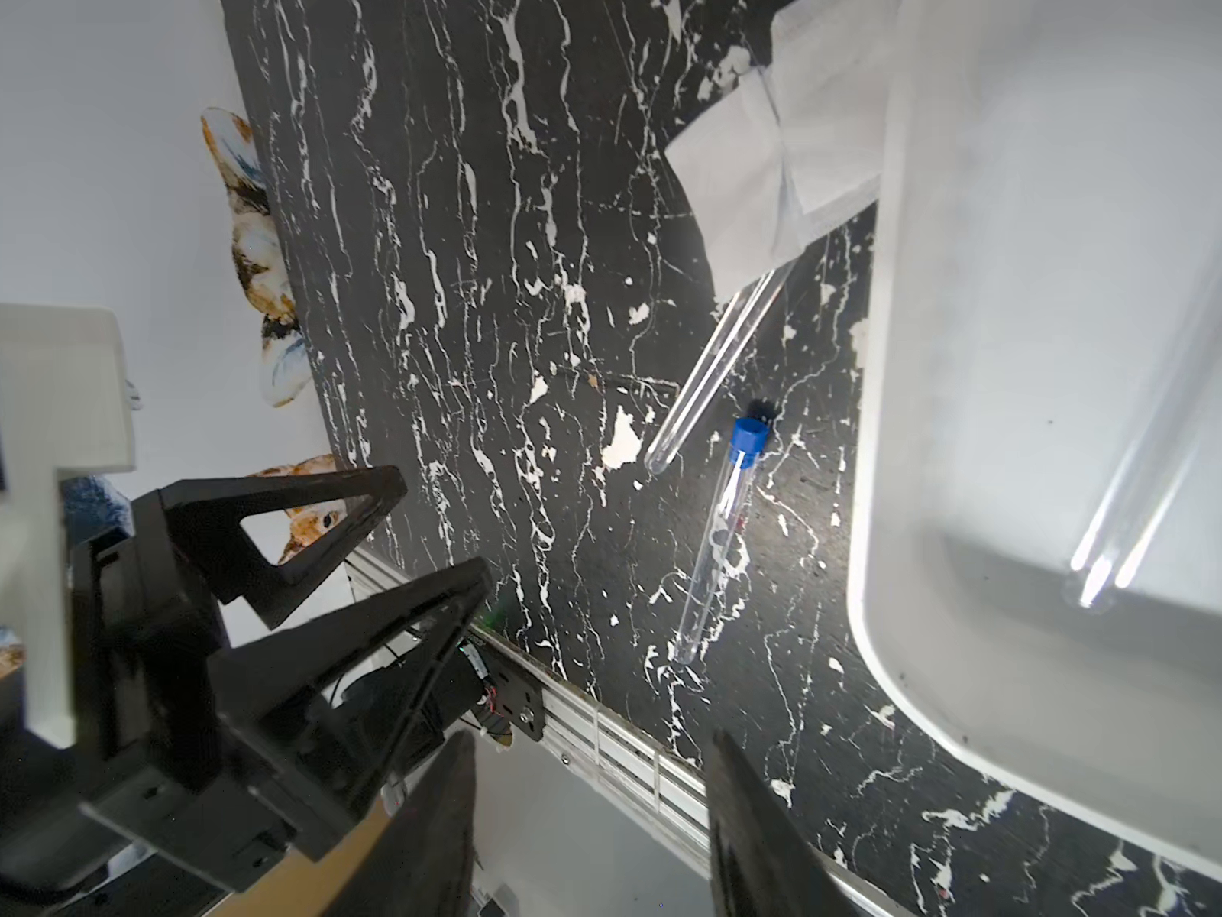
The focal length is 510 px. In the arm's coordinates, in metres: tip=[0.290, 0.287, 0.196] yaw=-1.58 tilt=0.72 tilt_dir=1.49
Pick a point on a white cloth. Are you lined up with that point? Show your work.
White cloth: at (779, 157)
Where the gripper would land if it went straight down: (876, 453)
Offset right in the image ≈ -0.057 m
Offset up in the image ≈ 0.106 m
Image right, in the arm's axes = (cos(yaw), sin(yaw)) = (cos(-1.58), sin(-1.58)) = (-0.009, -1.000)
Image up, in the arm's axes = (-sin(yaw), cos(yaw)) = (1.000, -0.009)
Move = offset right × image right + offset up × image up = -0.057 × (-0.009, -1.000) + 0.106 × (1.000, -0.009) = (0.107, 0.056) m
Goal = tip + move = (0.290, 0.287) + (0.107, 0.056) = (0.397, 0.343) m
Length of the move = √(0.107² + 0.056²) = 0.121 m
Lined up (within 0.02 m)? 0.121 ≥ 0.02, so no
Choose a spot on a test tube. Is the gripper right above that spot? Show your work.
Test tube: at (748, 434)
Where the gripper would land if it went straight down: (876, 453)
Offset right in the image ≈ -0.053 m
Offset up in the image ≈ -0.001 m
Image right, in the arm's axes = (cos(yaw), sin(yaw)) = (cos(-1.58), sin(-1.58)) = (-0.009, -1.000)
Image up, in the arm's axes = (-sin(yaw), cos(yaw)) = (1.000, -0.009)
Move = offset right × image right + offset up × image up = -0.053 × (-0.009, -1.000) + (-0.001) × (1.000, -0.009) = (-0.001, 0.053) m
Goal = tip + move = (0.290, 0.287) + (-0.001, 0.053) = (0.289, 0.340) m
Length of the move = √((-0.001)² + 0.053²) = 0.053 m
Lined up (within 0.02 m)? 0.053 ≥ 0.02, so no
